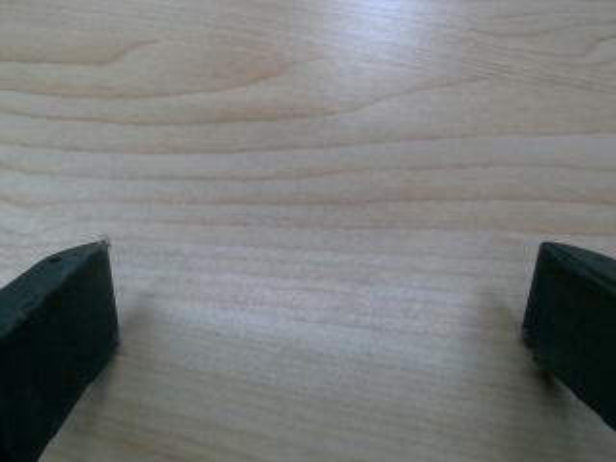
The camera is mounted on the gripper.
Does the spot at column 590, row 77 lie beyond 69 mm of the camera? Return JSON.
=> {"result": true}
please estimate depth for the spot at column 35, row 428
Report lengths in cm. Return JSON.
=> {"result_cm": 5.9}
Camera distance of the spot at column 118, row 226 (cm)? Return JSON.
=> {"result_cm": 10.6}
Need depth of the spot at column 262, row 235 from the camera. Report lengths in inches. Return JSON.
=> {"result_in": 4.2}
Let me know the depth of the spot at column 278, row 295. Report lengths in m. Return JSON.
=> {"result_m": 0.100}
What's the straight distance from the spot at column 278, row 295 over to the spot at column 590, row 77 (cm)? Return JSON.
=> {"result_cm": 12.2}
